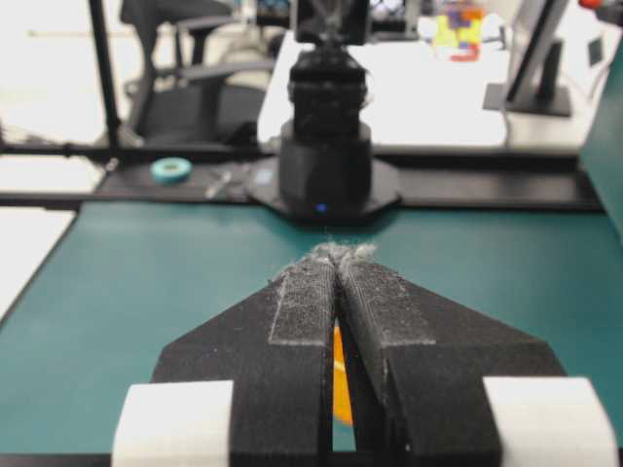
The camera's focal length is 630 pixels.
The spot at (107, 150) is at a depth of 95 cm.
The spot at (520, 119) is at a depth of 110 cm.
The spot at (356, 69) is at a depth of 70 cm.
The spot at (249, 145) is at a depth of 96 cm.
